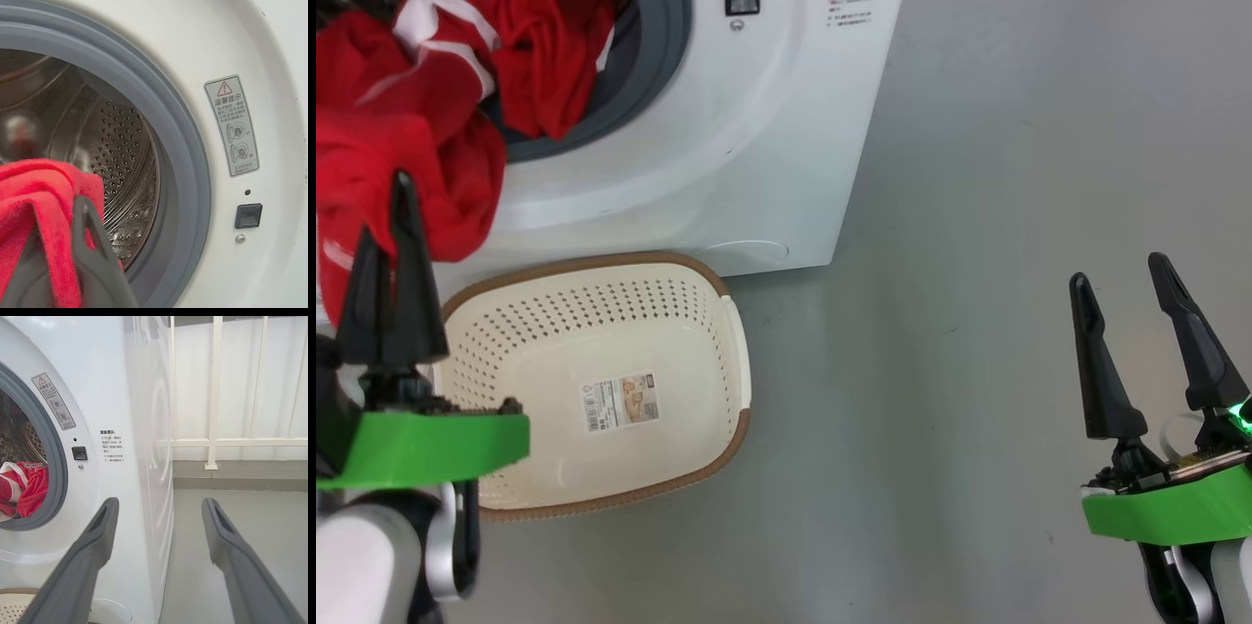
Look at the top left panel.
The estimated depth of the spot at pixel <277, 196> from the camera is 0.309 meters.
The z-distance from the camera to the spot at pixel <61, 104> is 0.562 meters.
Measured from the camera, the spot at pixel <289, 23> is 0.248 meters away.
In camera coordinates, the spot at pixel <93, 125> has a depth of 0.591 meters.
